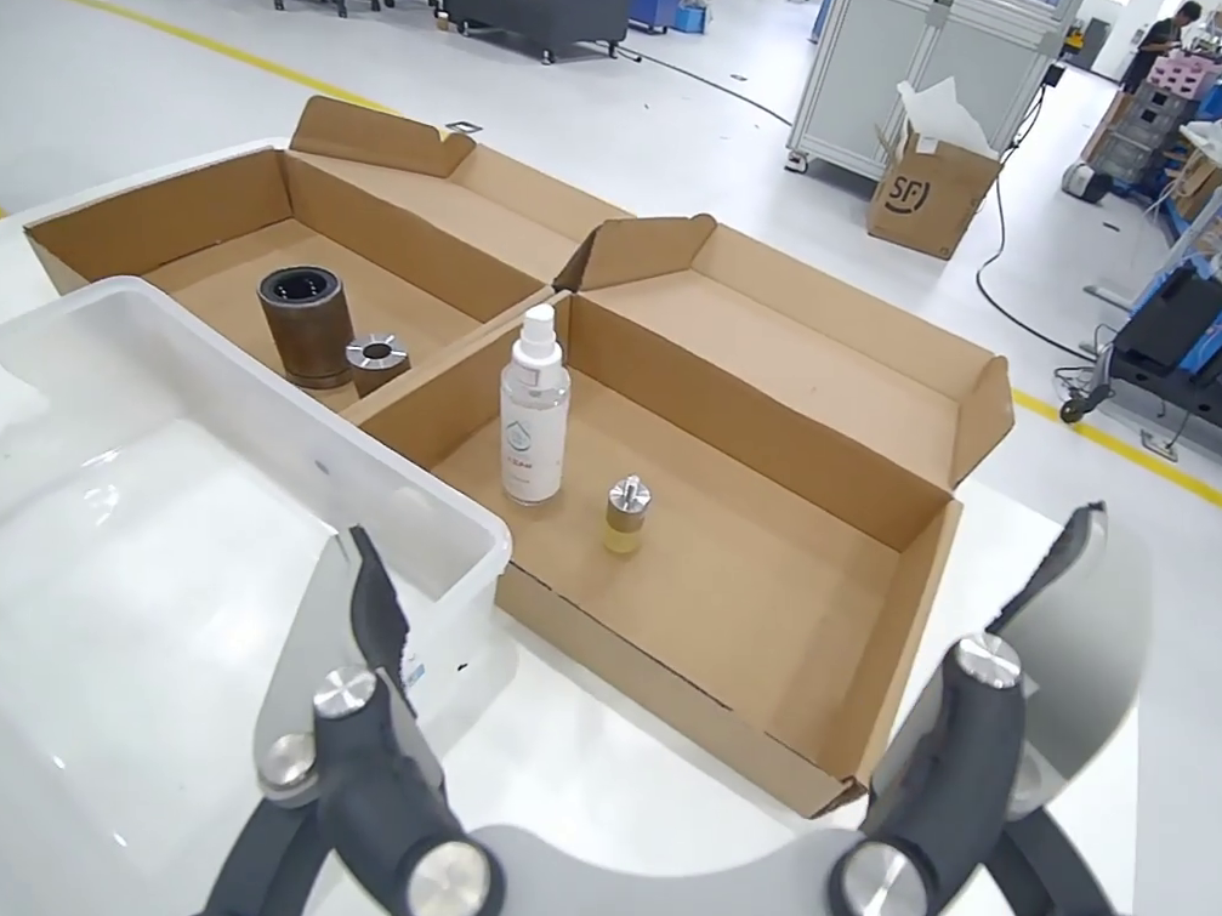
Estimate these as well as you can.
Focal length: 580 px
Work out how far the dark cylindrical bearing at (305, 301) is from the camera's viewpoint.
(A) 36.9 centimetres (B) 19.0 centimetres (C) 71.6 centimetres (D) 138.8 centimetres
A
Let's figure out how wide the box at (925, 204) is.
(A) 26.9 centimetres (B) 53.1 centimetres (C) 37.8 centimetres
C
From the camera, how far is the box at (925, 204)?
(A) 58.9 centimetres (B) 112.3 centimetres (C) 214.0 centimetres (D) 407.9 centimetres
C
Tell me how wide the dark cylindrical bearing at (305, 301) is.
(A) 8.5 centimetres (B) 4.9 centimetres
B
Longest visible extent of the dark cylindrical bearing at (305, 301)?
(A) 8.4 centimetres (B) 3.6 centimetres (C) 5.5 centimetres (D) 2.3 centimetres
A
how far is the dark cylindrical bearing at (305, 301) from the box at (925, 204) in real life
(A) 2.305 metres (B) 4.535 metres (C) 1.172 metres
A
